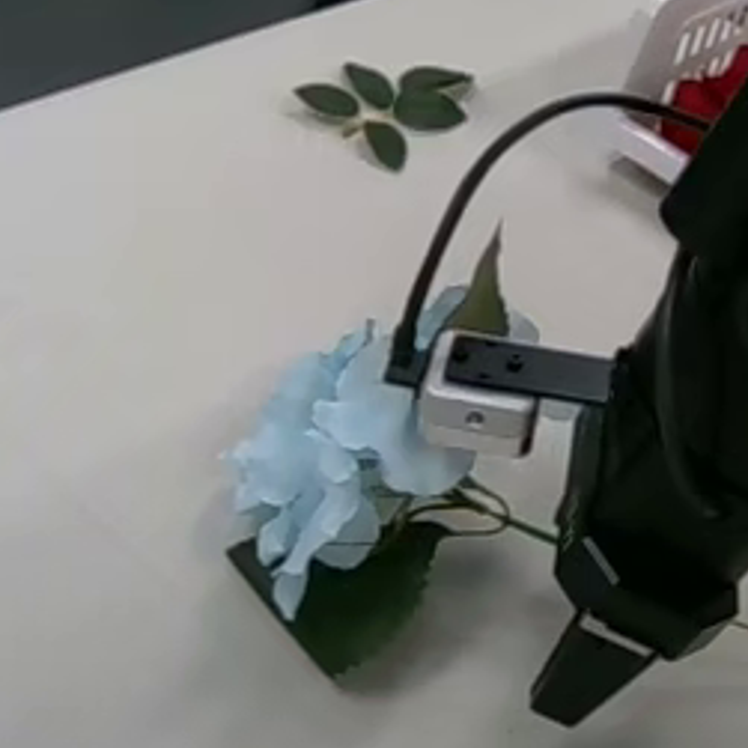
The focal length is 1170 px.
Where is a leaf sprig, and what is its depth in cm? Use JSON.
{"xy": [371, 108], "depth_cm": 79.9}
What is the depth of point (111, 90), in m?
0.74
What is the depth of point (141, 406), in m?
0.55
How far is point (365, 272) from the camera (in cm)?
67.2
